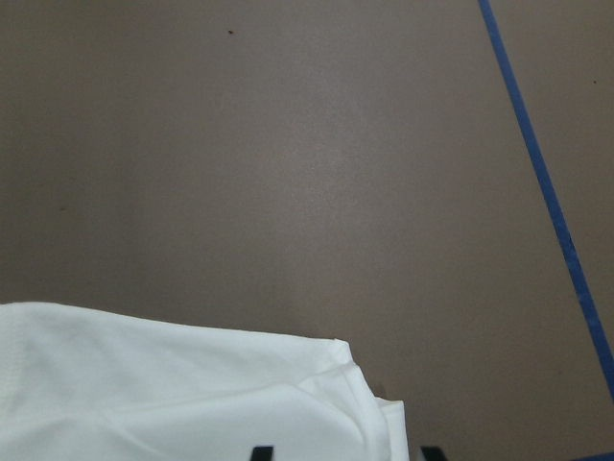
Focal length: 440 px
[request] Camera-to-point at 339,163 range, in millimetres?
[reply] 303 millimetres
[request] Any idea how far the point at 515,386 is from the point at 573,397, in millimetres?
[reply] 36 millimetres
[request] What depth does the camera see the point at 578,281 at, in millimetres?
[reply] 293 millimetres
